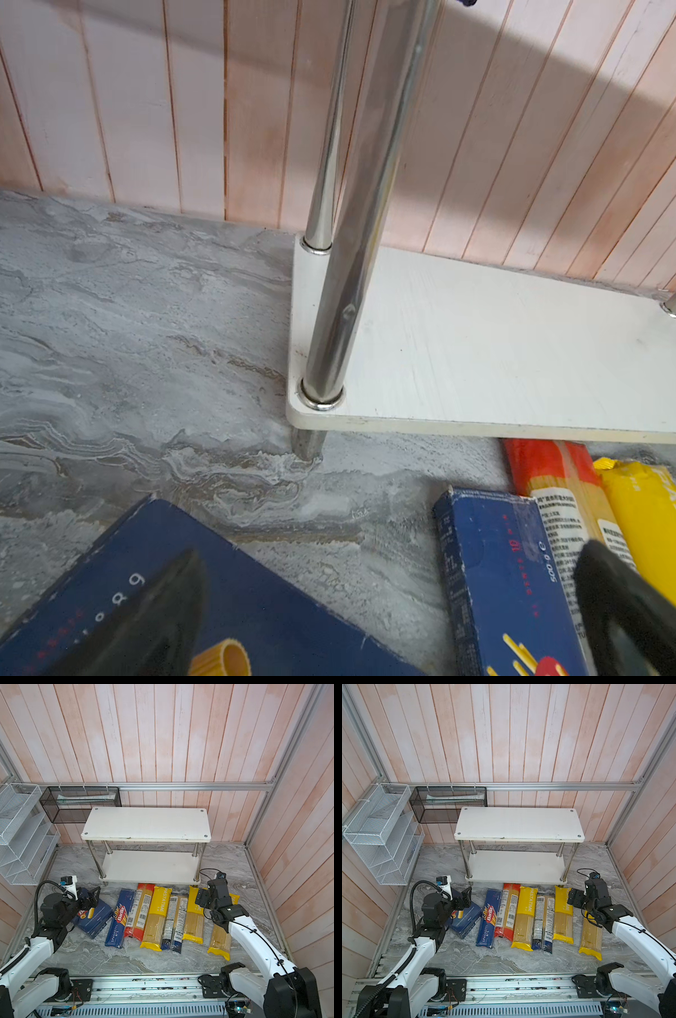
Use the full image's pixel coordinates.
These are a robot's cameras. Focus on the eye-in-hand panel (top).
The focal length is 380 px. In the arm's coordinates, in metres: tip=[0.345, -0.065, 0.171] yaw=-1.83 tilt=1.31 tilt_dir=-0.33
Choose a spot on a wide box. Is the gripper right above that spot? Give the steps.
Wide box: pixel (263, 609)
Spot straight below the gripper: (326, 656)
Gap right in the image ≈ -0.028 m
Gap up in the image ≈ 0.014 m
Image right, in the arm's axes = (cos(yaw), sin(yaw)) = (cos(-1.83), sin(-1.83)) = (-0.256, -0.967)
Image up, in the arm's axes = (-sin(yaw), cos(yaw)) = (0.967, -0.256)
Move = gap right * image right + gap up * image up = -0.028 * (-0.256, -0.967) + 0.014 * (0.967, -0.256) = (0.021, 0.023) m
New position = tip + move = (0.345, -0.065) + (0.021, 0.023) = (0.366, -0.042) m
Length of the move = sqrt(0.021^2 + 0.023^2) = 0.031 m
Lined up (within 0.02 m)? 0.031 >= 0.02, so no
